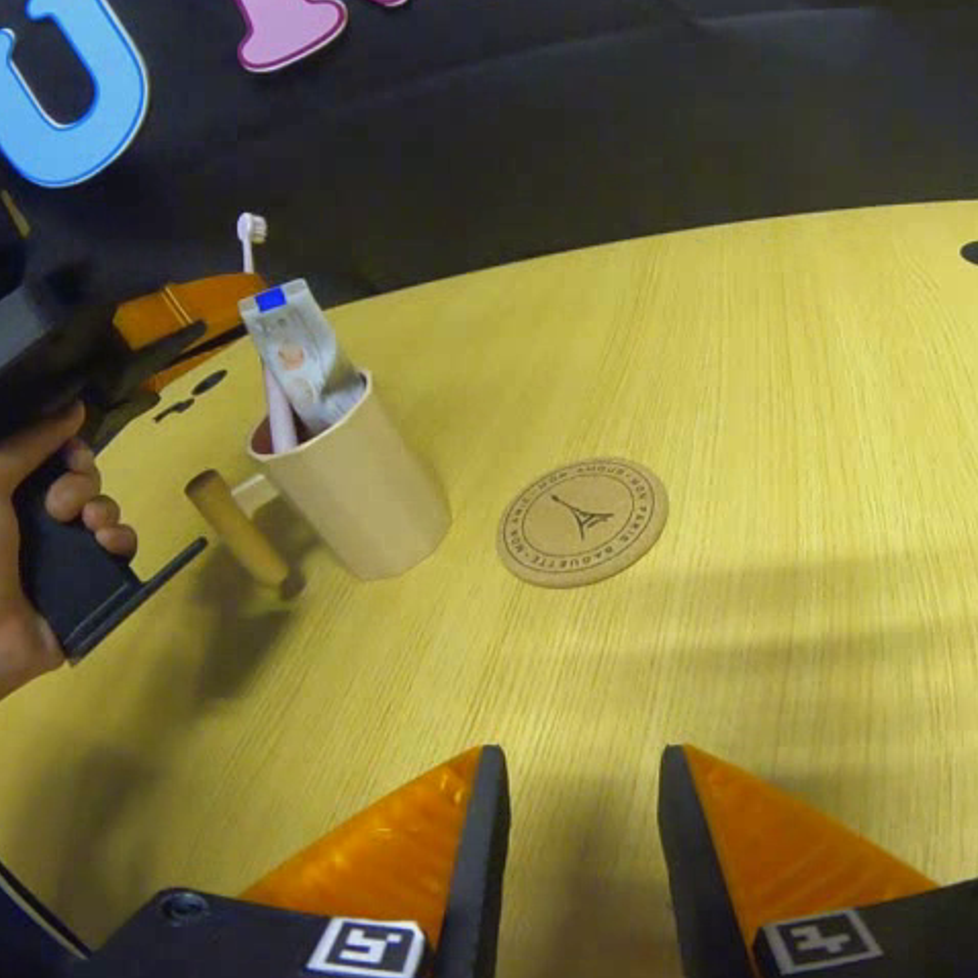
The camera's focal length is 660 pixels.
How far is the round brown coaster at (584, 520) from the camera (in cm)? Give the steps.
Real span ≈ 8.7 cm
Opposite edges: (499, 543), (664, 502)
Span in pixels = √((664 − 499)² + (543 − 502)²) = 170 px
Distance = focal length × real span / span in pixels = 660 × 8.7 / 170 = 33.8 cm
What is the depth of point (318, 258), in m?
0.70
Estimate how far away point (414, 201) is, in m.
0.61
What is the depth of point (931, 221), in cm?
47.4
